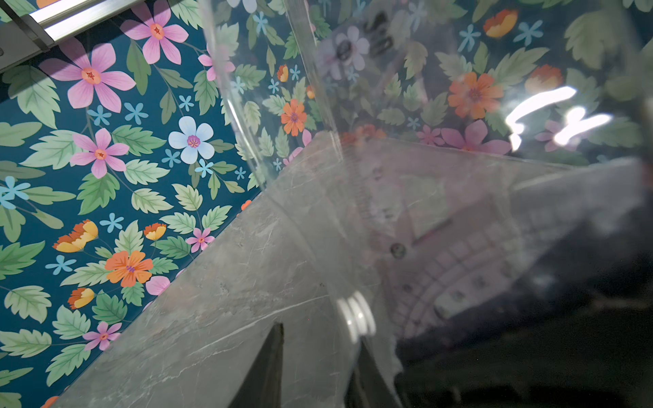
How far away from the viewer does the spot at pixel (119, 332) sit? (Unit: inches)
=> 18.7
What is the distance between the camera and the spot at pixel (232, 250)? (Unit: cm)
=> 49.0
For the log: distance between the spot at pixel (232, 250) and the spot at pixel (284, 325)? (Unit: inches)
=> 8.3
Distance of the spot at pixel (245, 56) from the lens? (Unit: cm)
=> 48.5
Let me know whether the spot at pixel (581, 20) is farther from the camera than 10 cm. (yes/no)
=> Yes
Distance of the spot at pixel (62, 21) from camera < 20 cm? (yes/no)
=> No
